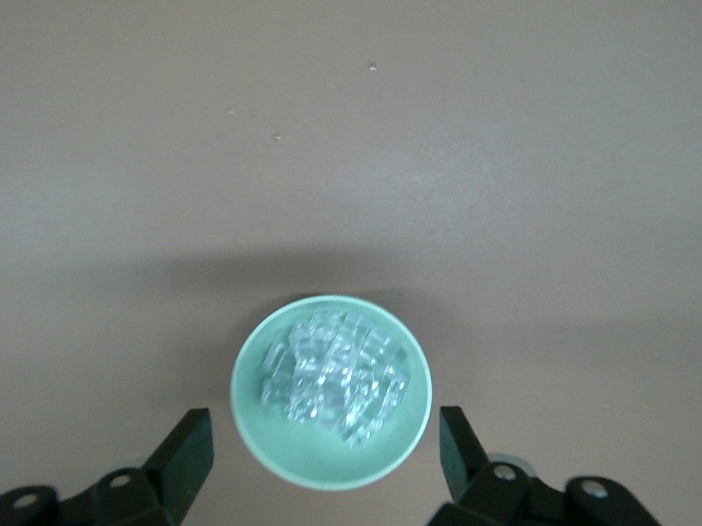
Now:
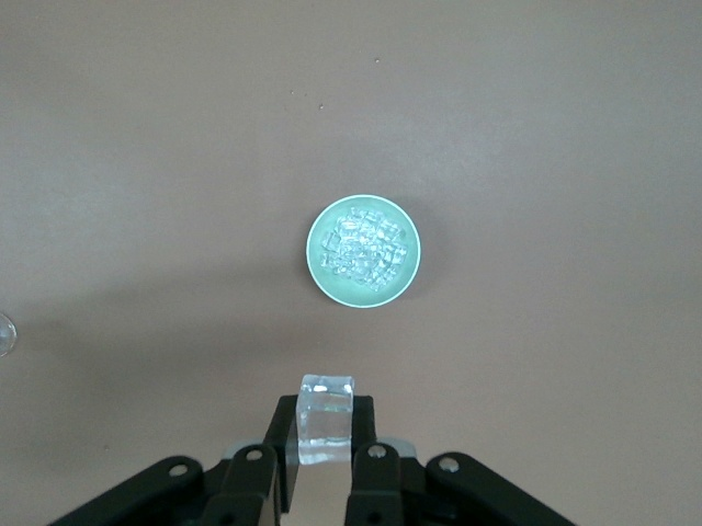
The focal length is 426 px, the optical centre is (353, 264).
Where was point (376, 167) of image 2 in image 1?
[363, 239]
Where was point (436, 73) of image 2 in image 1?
[466, 94]
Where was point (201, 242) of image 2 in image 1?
[69, 345]
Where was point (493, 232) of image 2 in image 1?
[547, 353]
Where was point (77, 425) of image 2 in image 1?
out of view
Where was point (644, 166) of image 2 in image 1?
out of view
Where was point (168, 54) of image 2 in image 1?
[24, 36]
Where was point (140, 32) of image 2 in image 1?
out of view
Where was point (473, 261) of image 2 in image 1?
[512, 397]
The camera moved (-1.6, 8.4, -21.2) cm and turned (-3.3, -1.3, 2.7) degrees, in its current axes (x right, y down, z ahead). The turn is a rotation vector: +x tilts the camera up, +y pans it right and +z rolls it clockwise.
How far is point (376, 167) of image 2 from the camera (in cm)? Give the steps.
Match in image 1: (363, 239)
Lens distortion: small
With the camera's turn undone = (363, 239) rotated by (3.3, 1.3, -2.7) degrees = (371, 214)
Shift in y = 214 - 167 = 47 px
Pixels from centre = 214 - 264 = -50 px
Depth = (focal length * move down - pixels from centre * move ahead) / shift = (426 * 8.4 - (-50) * (-21.2)) / 47 = (3578.4 - 1060) / 47 = 2518.4 / 47 = 53.6 cm
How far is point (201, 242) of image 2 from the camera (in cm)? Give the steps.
Match in image 1: (69, 345)
Lens distortion: small
With the camera's turn undone = (69, 345) rotated by (3.3, 1.3, -2.7) degrees = (89, 332)
Shift in x = 89 - 201 = -112 px
Pixels from centre = 89 - 353 = -264 px
Depth = (focal length * move right - pixels from centre * move ahead) / shift = (426 * (-1.6) - (-264) * (-21.2)) / (-112) = (-681.6 - 5596.8) / (-112) = -6278.4 / (-112) = 56.1 cm
